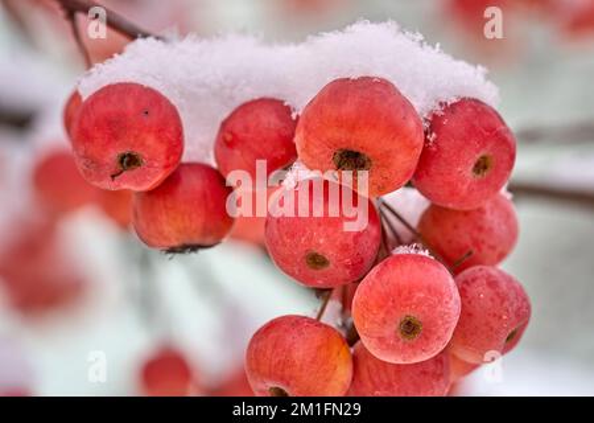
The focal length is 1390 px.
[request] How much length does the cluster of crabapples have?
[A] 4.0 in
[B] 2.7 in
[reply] [A]
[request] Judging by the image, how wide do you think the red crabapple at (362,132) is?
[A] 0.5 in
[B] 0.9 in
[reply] [B]
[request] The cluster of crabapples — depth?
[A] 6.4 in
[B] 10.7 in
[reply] [B]
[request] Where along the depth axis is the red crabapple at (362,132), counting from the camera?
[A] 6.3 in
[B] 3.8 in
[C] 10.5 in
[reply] [C]
